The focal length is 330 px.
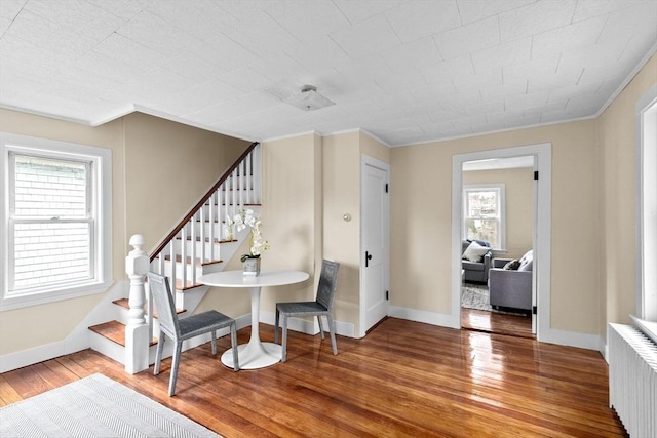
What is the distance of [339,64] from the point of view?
2.14 meters

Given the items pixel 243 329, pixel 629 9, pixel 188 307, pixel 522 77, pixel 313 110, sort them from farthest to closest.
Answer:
pixel 243 329 → pixel 188 307 → pixel 313 110 → pixel 522 77 → pixel 629 9

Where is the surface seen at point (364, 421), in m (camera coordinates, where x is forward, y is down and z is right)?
(2.22, 1.37, 0.25)

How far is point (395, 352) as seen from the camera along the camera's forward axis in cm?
337

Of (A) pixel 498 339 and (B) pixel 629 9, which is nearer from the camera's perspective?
(B) pixel 629 9

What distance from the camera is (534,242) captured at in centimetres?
374

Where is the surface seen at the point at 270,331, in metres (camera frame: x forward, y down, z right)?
(3.96, 1.37, -0.70)

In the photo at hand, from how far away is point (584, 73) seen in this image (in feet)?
7.62

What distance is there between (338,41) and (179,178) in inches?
131

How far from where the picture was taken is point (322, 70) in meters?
2.23

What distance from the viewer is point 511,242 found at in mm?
7102

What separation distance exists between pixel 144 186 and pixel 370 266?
293 cm

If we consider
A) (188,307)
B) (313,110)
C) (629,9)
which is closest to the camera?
(629,9)

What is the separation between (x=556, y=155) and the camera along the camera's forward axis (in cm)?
354

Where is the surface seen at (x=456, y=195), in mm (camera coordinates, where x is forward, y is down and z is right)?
(4133, -298, 1614)

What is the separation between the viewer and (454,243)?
4148 millimetres

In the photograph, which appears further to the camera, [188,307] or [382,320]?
[382,320]

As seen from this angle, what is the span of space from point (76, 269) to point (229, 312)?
1661mm

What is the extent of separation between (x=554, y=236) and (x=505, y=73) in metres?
2.13

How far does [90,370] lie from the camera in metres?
2.96

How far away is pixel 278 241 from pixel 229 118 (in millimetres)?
1582

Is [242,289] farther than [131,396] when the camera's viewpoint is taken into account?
Yes

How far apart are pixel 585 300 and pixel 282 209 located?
3.48 meters
